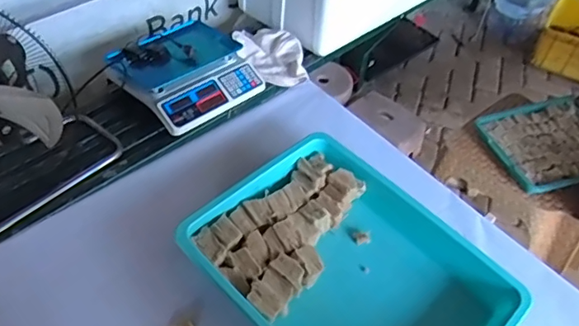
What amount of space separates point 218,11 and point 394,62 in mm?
762

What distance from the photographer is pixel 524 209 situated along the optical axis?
4.147 ft

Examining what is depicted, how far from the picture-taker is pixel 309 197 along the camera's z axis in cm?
67.5

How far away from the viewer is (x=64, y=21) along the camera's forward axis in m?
1.503

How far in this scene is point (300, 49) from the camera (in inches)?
59.35

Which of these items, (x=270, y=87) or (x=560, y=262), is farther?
(x=270, y=87)

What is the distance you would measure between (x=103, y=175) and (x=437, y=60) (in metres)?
1.555

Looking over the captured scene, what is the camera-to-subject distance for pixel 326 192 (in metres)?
0.679

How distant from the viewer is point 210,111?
134.9 centimetres

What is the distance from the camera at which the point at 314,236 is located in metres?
0.636

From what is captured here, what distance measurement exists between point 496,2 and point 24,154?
2022mm

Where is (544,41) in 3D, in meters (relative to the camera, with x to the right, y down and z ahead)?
(1.049, -0.498, 2.170)

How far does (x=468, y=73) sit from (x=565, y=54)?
375 millimetres

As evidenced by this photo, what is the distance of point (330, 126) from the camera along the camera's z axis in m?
0.782

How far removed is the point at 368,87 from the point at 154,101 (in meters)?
1.091

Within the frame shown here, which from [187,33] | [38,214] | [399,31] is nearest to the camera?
[38,214]

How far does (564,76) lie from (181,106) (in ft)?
5.582

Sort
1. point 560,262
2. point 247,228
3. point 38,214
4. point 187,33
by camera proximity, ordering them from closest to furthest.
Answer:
point 247,228
point 38,214
point 560,262
point 187,33

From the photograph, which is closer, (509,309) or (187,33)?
(509,309)

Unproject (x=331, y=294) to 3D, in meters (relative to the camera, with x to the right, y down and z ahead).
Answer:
(0.051, 0.159, 0.623)

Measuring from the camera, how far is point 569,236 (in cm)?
124.0

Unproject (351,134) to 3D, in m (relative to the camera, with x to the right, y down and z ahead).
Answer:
(0.094, -0.042, 0.785)

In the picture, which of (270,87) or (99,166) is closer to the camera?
(99,166)
